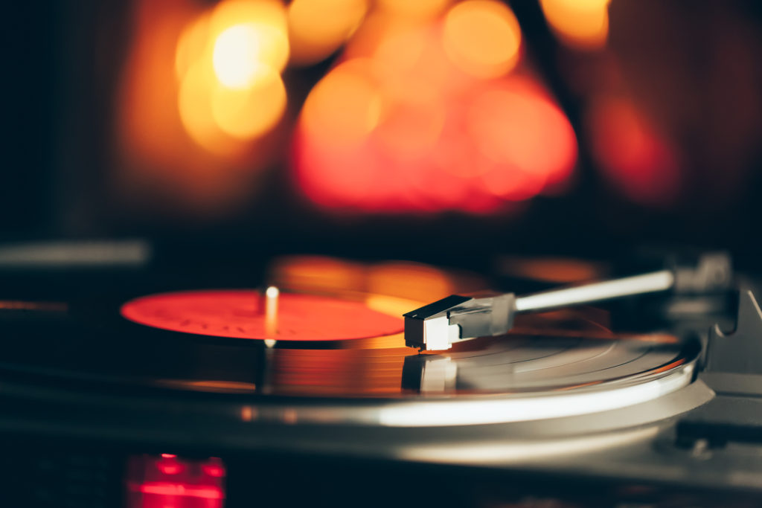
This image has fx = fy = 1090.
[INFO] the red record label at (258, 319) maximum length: 100 mm
